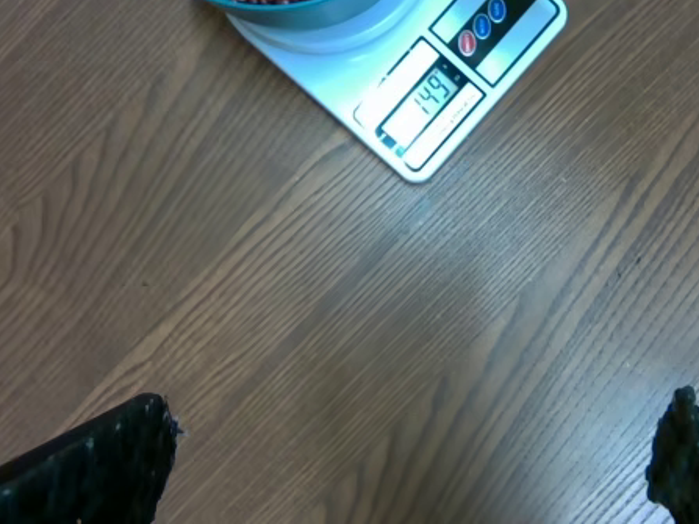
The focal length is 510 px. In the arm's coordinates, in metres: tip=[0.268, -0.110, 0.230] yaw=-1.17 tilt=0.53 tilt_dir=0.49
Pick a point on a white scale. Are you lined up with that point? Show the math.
White scale: pixel (458, 86)
Where the gripper would land: (437, 320)
Gap right in the image ≈ 0.012 m
Gap up in the image ≈ 0.149 m
Image right, in the arm's axes = (cos(yaw), sin(yaw)) = (cos(-1.17), sin(-1.17)) = (0.390, -0.921)
Image up, in the arm's axes = (-sin(yaw), cos(yaw)) = (0.921, 0.390)
Move = gap right × image right + gap up × image up = 0.012 × (0.390, -0.921) + 0.149 × (0.921, 0.390) = (0.142, 0.047) m
Goal = tip + move = (0.268, -0.110) + (0.142, 0.047) = (0.410, -0.063) m
Distance to move = √(0.142² + 0.047²) = 0.150 m
Lined up (within 0.02 m)? 0.150 ≥ 0.02, so no
